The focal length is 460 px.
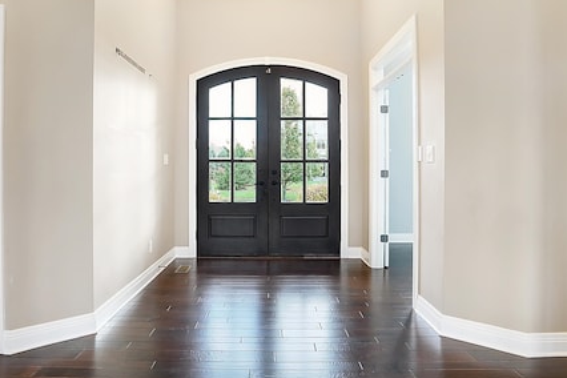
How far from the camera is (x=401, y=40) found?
158 inches

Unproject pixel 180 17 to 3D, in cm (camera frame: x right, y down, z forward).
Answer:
(-131, -218, 563)

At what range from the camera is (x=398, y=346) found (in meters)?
3.00

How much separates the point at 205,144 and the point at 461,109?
3.45 meters

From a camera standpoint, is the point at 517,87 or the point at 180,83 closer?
the point at 517,87

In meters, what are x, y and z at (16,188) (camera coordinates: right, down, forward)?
(-1.68, -0.01, 2.80)

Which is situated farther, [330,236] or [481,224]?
[330,236]

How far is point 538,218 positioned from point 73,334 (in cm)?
308

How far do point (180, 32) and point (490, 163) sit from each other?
13.7 ft

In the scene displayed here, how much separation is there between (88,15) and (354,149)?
361cm

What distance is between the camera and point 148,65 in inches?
174

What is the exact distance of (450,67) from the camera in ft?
10.2

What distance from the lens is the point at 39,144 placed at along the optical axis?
285 centimetres

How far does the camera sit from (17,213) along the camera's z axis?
281 centimetres

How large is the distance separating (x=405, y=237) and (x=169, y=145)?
3842 mm

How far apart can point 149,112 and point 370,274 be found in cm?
287

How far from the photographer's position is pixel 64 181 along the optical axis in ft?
9.68

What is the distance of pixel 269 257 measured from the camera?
229 inches

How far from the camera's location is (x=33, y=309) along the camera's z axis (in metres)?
2.88

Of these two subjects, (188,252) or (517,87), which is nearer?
(517,87)

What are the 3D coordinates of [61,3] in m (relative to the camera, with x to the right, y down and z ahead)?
(-1.46, -1.22, 2.87)
